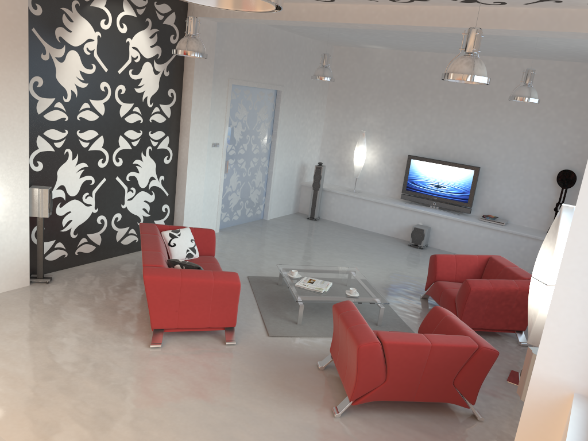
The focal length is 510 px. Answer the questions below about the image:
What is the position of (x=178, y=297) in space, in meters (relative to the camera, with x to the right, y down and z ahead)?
(-1.09, 0.72, 4.80)

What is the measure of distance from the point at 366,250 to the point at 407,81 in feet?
11.6

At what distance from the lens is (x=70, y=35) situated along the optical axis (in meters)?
5.70

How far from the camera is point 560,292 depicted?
8.12 ft

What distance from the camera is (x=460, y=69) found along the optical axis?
396 centimetres

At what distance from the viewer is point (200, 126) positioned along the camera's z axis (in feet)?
24.6

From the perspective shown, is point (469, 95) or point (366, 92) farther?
point (366, 92)

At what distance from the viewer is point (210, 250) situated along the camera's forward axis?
6319 millimetres

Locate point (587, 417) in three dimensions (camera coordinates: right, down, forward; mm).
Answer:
(1331, 891, 2308)

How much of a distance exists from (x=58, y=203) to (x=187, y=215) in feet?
6.71

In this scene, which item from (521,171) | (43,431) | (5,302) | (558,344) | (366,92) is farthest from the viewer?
(366,92)

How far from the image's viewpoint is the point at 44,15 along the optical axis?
5402 millimetres

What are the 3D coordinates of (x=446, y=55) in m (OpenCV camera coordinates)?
(2.82, -3.06, 9.43)

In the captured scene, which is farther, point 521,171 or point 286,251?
point 521,171

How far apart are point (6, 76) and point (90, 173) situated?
159cm

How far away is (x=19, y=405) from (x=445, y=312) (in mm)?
3569

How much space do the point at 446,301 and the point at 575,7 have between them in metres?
3.30

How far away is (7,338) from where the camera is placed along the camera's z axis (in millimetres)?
4614

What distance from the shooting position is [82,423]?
3.64 metres

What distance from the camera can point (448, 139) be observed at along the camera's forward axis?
9633 millimetres

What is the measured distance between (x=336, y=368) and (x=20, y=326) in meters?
3.03

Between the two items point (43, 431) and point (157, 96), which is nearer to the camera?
point (43, 431)

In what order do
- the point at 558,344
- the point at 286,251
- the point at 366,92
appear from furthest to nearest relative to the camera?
the point at 366,92
the point at 286,251
the point at 558,344
